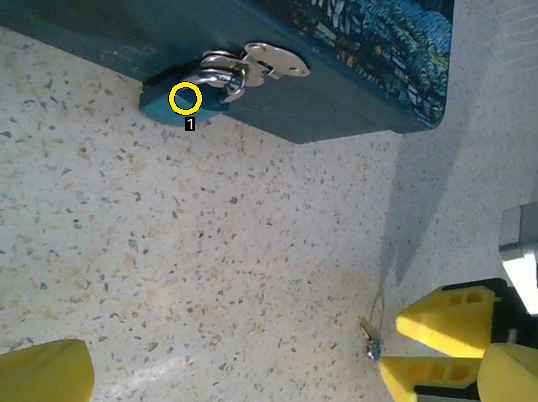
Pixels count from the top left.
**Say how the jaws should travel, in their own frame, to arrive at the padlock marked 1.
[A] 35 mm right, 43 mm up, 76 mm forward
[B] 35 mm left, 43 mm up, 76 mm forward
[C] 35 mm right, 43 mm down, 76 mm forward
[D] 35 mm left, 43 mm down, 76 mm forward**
[B] 35 mm left, 43 mm up, 76 mm forward

